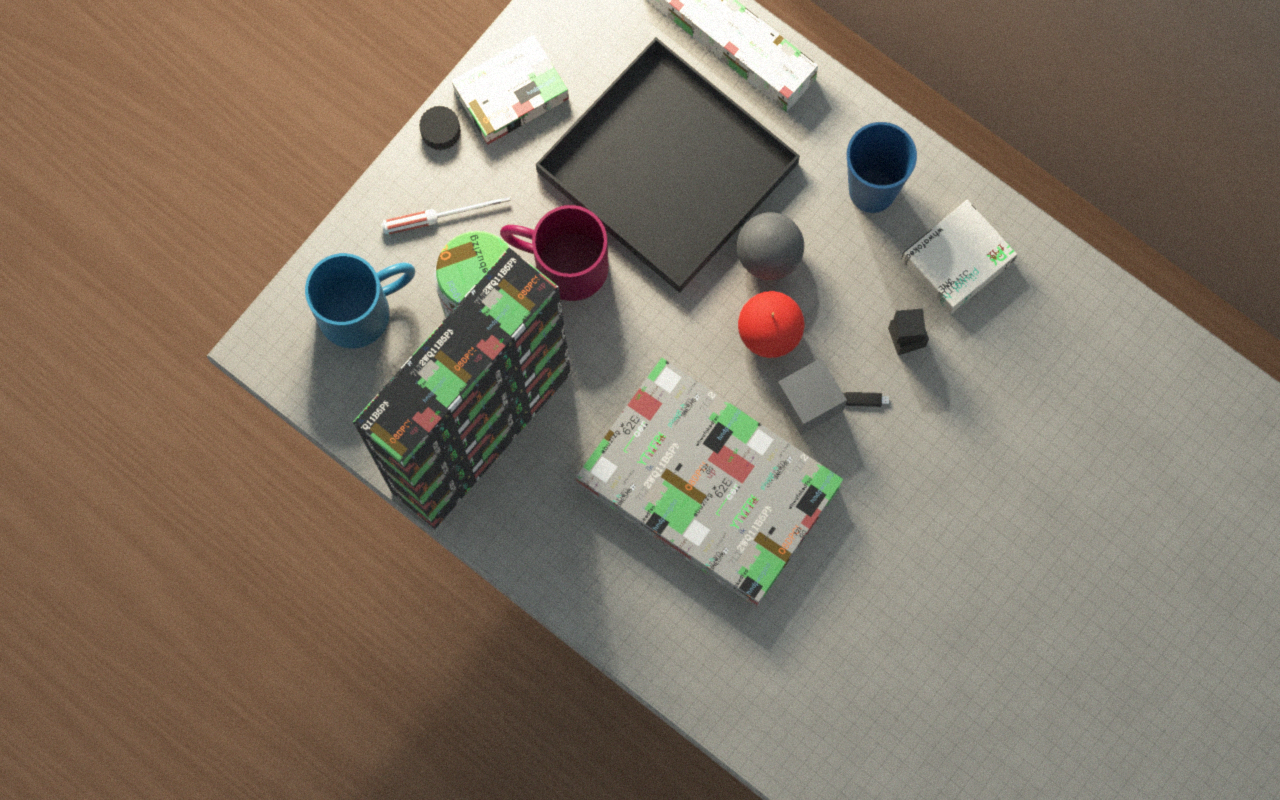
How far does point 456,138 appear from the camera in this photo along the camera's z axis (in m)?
2.435

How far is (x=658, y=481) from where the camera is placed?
91.52 inches

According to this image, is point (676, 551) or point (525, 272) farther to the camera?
point (676, 551)

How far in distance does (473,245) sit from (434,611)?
0.793 m

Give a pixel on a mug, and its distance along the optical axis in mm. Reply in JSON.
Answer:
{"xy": [566, 249], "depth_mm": 2410}

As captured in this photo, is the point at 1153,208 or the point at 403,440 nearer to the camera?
the point at 403,440

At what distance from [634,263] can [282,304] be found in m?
0.353

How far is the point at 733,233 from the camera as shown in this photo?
2413mm

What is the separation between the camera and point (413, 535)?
297.3 centimetres

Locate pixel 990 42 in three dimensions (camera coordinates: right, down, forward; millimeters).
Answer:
(416, -424, 2866)

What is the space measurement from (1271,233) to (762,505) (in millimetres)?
819

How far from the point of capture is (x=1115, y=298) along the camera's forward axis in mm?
2397

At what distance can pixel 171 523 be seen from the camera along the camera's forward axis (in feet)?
9.773

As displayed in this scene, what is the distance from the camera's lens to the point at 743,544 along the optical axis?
2309 millimetres

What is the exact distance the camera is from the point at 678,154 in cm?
243.4

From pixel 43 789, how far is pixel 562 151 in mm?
1069

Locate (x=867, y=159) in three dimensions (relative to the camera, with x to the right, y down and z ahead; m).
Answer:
(0.226, -0.239, 2.403)

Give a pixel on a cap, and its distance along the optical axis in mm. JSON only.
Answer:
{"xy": [439, 127], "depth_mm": 2425}

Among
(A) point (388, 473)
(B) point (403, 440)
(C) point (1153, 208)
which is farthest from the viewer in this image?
(C) point (1153, 208)
